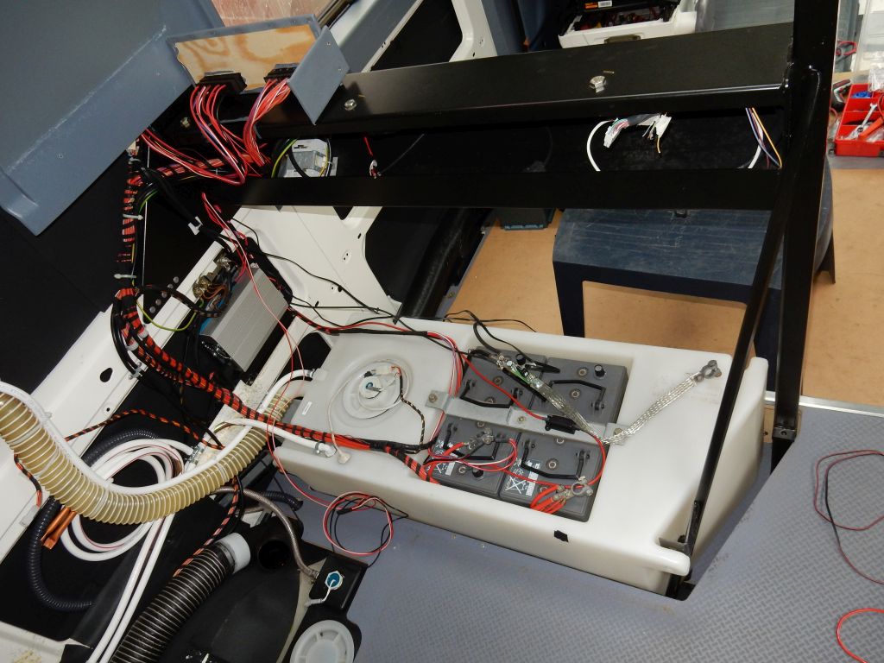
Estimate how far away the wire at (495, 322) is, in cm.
150.6
